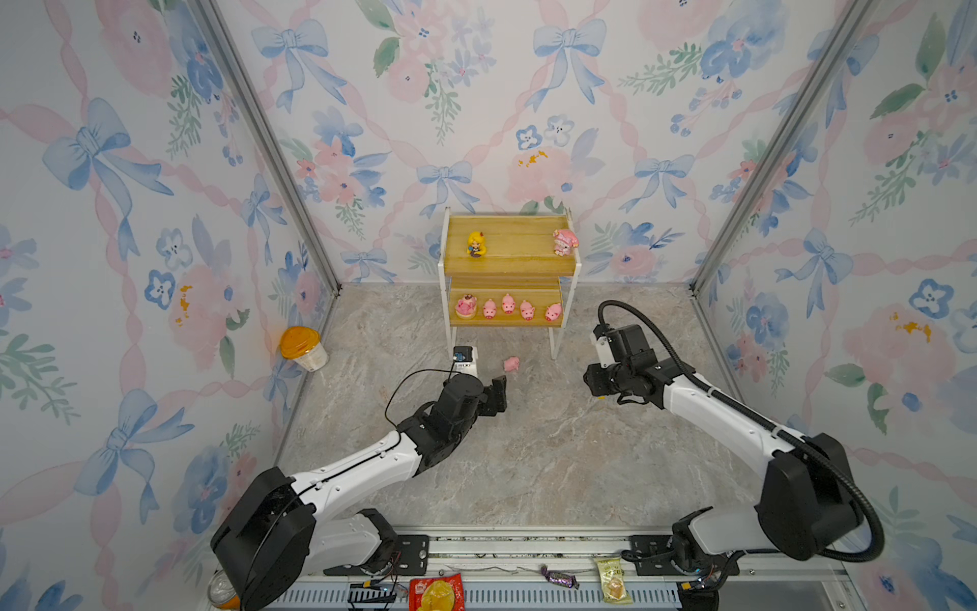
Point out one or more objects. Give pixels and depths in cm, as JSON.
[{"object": "pink bear toy on cookie", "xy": [465, 307], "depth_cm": 92.4}, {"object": "yellow bear toy", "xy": [476, 239], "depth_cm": 78.7}, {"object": "pink pig toy lying", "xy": [527, 311], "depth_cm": 92.8}]
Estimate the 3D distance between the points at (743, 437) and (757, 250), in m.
0.725
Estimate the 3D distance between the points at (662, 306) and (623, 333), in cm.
58.5
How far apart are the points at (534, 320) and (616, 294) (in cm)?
42.1
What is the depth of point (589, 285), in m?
1.253
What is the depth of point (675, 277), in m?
1.258
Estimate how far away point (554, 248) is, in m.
0.825
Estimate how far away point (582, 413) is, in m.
0.958
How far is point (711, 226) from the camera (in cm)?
110.1
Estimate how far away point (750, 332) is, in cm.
102.4
